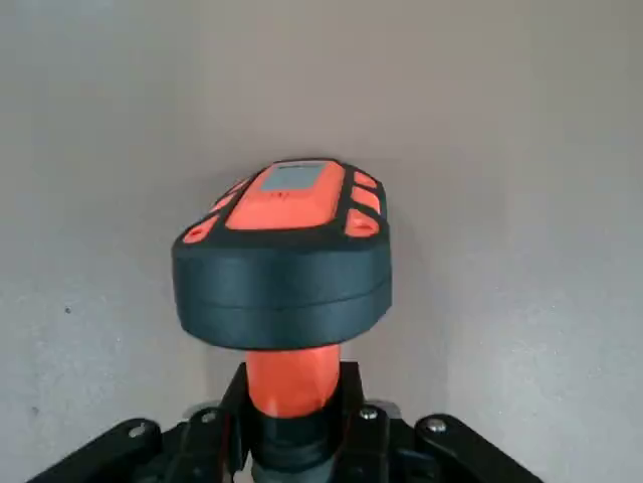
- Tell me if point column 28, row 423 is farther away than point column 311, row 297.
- yes
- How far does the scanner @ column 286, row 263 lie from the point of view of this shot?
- 4.1 inches
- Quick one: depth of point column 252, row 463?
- 5.1 inches
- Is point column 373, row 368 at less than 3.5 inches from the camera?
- no
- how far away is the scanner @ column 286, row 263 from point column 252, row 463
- 2.9 inches
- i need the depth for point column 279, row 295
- 4.1 inches
